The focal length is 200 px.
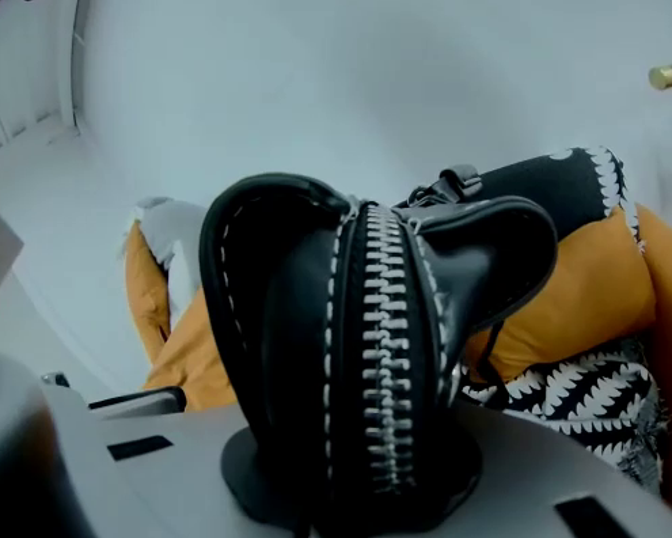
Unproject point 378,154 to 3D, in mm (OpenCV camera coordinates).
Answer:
(81, -235, 383)

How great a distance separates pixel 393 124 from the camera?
1.092 feet

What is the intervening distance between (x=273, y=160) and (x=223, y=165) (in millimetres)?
208

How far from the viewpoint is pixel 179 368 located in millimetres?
282

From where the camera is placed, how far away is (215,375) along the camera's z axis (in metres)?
0.299

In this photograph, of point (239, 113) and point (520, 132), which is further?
point (239, 113)

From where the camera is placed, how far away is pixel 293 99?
1.224ft

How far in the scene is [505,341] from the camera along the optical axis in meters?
0.233

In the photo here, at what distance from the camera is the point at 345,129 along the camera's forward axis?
37.7cm

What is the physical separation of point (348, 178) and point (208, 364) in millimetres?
461

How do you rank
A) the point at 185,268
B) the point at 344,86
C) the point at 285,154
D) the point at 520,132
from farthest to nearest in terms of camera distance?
the point at 285,154 > the point at 185,268 > the point at 344,86 > the point at 520,132

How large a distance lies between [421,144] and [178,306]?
0.595 metres

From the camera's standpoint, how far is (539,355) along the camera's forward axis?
0.659 feet

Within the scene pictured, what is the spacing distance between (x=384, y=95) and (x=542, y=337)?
475 millimetres

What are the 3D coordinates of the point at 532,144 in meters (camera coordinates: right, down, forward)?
(0.332, -0.223, 0.230)

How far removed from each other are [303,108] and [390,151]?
210 mm

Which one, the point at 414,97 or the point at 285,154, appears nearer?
the point at 414,97

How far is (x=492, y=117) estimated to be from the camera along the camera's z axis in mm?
244

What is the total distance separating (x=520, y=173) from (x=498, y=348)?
298 millimetres

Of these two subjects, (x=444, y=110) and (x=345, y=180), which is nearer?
(x=444, y=110)

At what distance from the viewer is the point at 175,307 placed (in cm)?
39.6

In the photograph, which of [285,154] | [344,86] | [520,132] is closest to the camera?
[520,132]

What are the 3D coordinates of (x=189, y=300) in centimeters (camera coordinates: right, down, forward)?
(-31.2, 6.5, 39.0)
